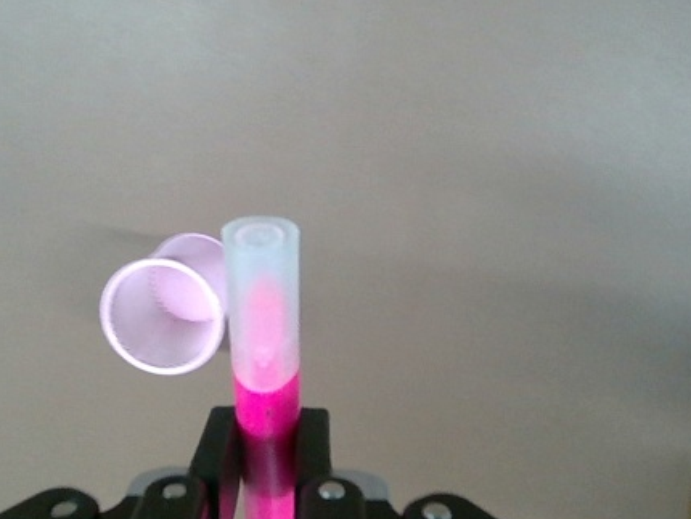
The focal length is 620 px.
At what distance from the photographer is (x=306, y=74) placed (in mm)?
495

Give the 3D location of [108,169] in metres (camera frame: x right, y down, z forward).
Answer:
(-0.203, -0.077, 0.519)

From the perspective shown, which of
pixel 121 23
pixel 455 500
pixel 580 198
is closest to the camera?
pixel 455 500

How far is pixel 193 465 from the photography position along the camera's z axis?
0.432 ft

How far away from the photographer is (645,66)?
1.605 ft

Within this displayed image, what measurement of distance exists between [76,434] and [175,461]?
0.10 meters

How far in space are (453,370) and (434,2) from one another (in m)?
0.31

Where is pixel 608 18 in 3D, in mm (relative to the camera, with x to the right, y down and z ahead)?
(200, -185, 480)

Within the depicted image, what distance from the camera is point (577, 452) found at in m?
0.58

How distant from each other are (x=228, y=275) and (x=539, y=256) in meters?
0.43

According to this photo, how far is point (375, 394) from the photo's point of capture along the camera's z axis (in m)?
0.57

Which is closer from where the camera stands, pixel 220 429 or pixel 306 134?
pixel 220 429

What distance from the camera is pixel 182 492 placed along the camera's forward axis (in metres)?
0.12

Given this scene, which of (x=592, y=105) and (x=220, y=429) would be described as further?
(x=592, y=105)

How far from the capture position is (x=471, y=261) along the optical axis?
53.5 cm

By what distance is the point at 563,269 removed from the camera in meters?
0.54

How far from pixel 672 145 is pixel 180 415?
48.3 cm

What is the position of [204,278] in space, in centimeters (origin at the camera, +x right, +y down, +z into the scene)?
(-10.2, 1.4, 44.8)

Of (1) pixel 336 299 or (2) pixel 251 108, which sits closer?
(2) pixel 251 108

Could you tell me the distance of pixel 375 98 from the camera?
0.50 m

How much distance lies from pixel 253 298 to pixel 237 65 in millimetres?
398

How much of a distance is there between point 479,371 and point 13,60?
480 millimetres

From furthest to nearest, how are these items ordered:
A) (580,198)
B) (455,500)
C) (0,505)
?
(0,505) → (580,198) → (455,500)
